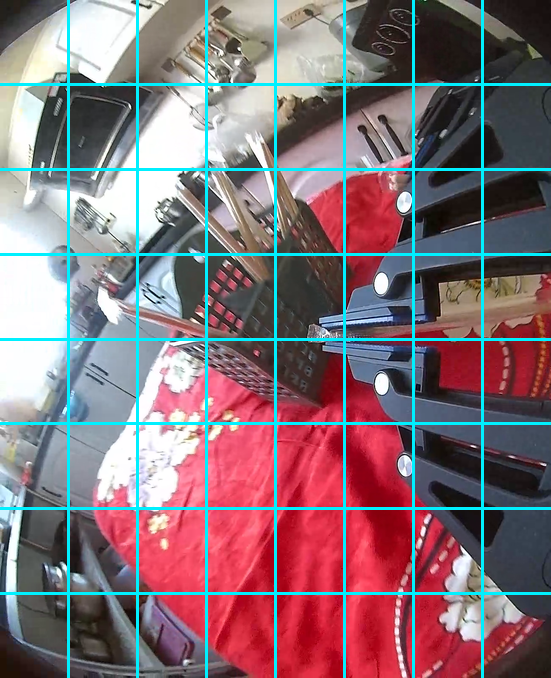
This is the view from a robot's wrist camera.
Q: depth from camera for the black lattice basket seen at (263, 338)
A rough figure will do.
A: 7 in
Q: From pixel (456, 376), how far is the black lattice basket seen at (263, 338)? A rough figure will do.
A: 6 in
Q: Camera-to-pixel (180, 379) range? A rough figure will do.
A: 16 in
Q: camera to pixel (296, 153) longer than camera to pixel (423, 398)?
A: Yep
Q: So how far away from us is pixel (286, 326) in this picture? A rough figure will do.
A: 8 in
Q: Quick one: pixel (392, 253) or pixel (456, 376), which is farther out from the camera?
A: Pixel (456, 376)
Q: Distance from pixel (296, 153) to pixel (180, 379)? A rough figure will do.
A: 23 in
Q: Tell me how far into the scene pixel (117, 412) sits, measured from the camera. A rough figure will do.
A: 52 in
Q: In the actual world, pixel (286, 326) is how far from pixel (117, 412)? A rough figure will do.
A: 59 in
